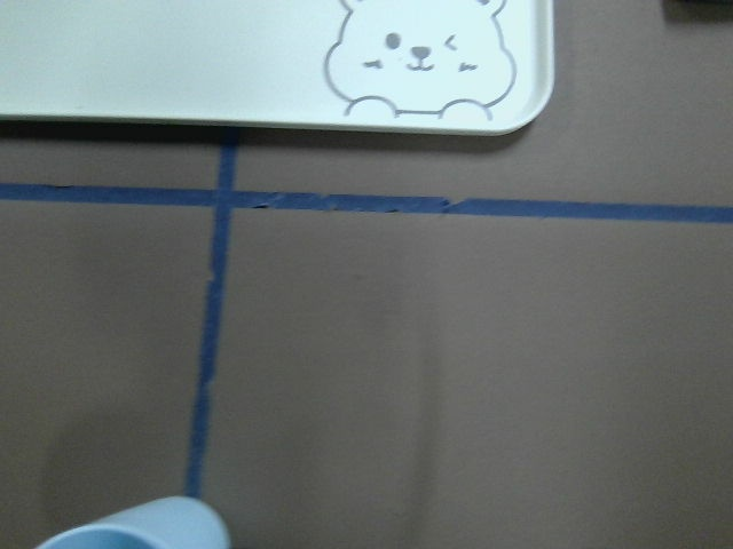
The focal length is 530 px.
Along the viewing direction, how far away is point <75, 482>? 0.279 m.
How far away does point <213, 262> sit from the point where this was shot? 0.297 m.
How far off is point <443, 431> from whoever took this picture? 0.286 m.
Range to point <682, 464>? 0.287 m.
